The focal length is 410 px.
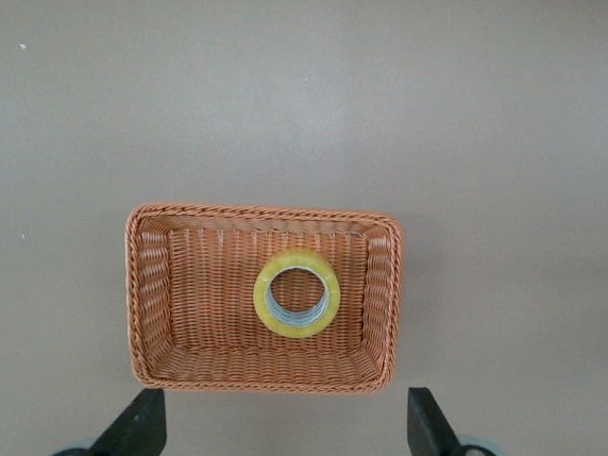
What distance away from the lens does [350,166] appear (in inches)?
22.12

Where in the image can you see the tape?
[297, 292]

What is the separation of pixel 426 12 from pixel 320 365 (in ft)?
1.622

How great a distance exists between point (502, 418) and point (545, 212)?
1.049 ft

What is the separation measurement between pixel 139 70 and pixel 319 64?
0.232 metres

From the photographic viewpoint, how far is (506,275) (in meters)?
0.585

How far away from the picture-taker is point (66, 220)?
0.561 metres

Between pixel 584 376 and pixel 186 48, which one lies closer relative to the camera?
pixel 186 48

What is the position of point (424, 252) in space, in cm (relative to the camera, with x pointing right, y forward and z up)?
(17.1, 57.8, -3.5)

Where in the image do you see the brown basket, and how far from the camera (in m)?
(152, 302), 0.547 m

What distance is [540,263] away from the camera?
584 millimetres

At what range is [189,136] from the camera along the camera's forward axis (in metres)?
0.552

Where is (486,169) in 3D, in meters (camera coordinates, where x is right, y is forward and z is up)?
(0.253, 0.566, 0.081)

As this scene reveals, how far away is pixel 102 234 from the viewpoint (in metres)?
0.565

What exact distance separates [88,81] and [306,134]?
0.289m

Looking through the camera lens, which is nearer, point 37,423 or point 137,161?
point 137,161

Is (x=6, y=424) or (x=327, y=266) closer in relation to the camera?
(x=327, y=266)

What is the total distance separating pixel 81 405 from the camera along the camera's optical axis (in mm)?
593

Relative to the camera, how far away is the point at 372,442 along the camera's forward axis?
61.2 centimetres
